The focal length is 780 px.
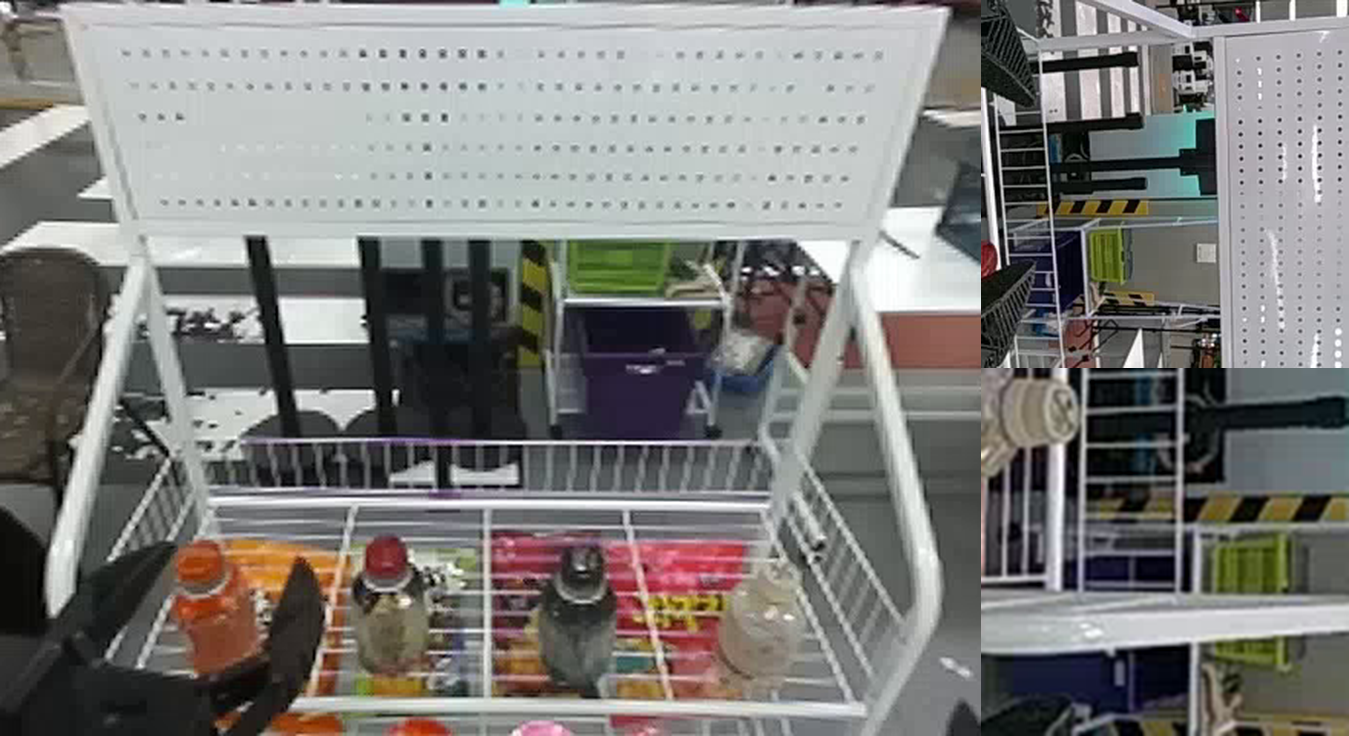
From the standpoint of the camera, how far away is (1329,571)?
2.13 meters

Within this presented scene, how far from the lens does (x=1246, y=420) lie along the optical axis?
1.72 metres

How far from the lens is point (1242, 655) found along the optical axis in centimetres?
191.9

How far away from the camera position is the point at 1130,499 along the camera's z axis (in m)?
2.32

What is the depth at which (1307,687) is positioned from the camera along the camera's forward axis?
2.15 metres

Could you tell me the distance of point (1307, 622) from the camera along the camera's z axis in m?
0.41

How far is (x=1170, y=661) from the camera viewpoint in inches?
77.75

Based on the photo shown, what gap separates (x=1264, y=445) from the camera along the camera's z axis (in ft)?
7.39

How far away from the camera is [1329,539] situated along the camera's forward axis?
2126 mm
